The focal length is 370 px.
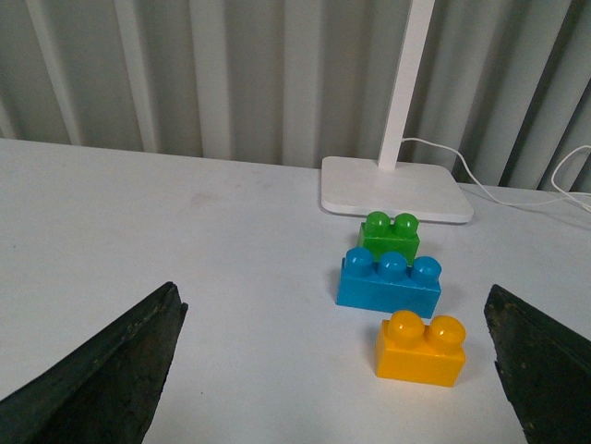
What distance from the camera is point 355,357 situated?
12.61 inches

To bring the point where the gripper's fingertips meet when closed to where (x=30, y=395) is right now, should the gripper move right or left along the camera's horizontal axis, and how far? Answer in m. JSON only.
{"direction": "left", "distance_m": 0.055}

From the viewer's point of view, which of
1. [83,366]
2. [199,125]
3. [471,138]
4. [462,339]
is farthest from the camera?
[199,125]

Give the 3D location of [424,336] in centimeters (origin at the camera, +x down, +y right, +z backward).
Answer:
(8.6, 10.3, -29.2)

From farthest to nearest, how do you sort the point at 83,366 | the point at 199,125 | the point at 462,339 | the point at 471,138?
the point at 199,125 > the point at 471,138 > the point at 462,339 > the point at 83,366

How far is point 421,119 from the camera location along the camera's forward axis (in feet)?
2.08

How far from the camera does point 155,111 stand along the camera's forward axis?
2.202 feet

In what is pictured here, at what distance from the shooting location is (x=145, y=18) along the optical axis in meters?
0.59

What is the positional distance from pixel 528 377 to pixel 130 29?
69.5cm

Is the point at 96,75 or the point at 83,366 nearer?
the point at 83,366

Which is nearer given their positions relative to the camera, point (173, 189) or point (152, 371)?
point (152, 371)

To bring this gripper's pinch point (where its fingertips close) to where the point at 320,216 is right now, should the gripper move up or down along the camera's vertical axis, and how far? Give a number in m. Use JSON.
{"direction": "up", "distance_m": 0.033}

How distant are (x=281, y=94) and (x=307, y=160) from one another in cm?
12.4

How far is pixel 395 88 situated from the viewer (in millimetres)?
534

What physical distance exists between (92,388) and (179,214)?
18.13 inches

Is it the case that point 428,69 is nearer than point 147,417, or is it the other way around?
point 147,417

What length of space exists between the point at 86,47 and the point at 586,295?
0.82 meters

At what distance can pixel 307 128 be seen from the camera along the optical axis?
647 millimetres

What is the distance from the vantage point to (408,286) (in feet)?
1.13

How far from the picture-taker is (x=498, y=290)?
96 millimetres

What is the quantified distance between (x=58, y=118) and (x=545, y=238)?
2.829 ft

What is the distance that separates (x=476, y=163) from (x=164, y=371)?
26.96 inches

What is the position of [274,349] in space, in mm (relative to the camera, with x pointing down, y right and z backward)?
(107, -18, -324)

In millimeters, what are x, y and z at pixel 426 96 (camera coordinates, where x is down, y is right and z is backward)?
(-220, 221, -617)

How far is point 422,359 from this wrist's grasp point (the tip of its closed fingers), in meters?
0.22

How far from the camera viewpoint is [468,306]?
0.38m

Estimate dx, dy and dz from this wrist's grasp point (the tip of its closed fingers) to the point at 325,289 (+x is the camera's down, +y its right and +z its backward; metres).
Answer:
(0.047, 0.022, -0.291)
